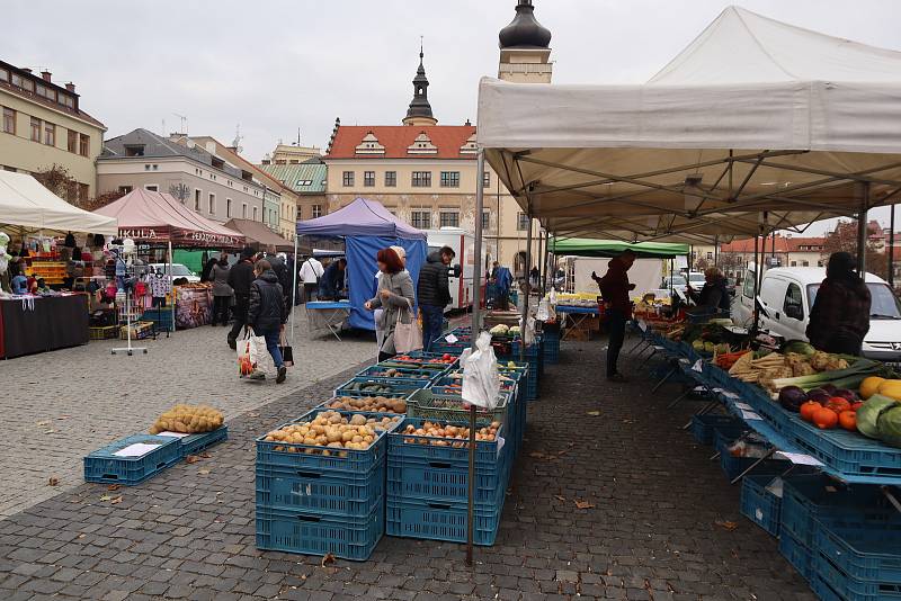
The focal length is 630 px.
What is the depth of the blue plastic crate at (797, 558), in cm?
362.7
